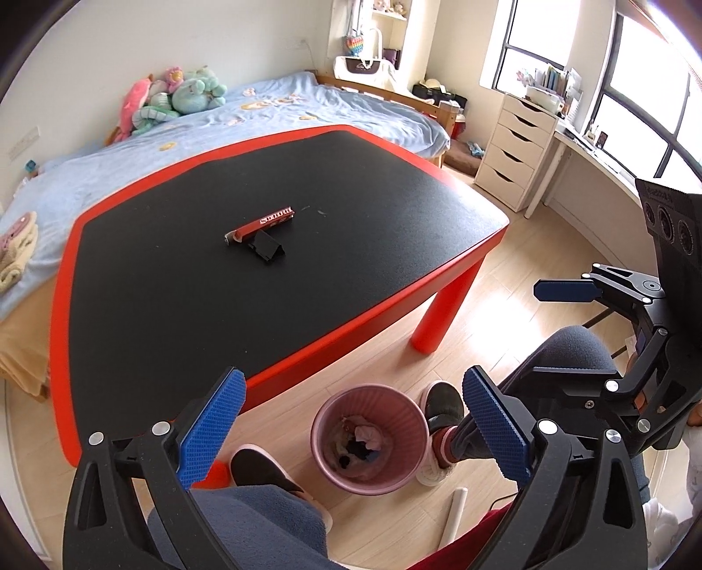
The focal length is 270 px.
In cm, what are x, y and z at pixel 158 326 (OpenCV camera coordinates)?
(-19.7, 2.9, 21.9)

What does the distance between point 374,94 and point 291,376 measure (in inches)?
54.92

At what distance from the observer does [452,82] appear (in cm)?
160.5

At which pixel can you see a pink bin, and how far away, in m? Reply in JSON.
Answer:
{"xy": [370, 438], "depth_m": 0.562}

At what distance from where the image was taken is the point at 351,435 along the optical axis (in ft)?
1.892

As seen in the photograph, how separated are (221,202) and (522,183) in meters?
1.566

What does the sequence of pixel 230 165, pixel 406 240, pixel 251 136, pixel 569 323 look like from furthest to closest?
pixel 569 323
pixel 251 136
pixel 230 165
pixel 406 240

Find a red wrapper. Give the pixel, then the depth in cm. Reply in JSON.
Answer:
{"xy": [260, 225], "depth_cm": 30.2}

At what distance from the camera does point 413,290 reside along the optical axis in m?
0.283

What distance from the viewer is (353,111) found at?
0.965m

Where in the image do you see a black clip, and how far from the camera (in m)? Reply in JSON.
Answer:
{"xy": [265, 247], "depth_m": 0.286}

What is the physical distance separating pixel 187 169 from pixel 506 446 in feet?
1.962

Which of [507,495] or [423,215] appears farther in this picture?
[507,495]

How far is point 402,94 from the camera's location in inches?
37.91

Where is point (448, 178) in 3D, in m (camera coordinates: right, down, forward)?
(0.182, -0.230, 0.465)

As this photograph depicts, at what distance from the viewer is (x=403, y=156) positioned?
0.508 m

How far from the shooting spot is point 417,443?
17.54 inches

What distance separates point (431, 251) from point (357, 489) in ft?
1.255

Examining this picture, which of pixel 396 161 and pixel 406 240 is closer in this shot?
pixel 406 240

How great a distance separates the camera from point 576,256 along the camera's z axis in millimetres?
1232
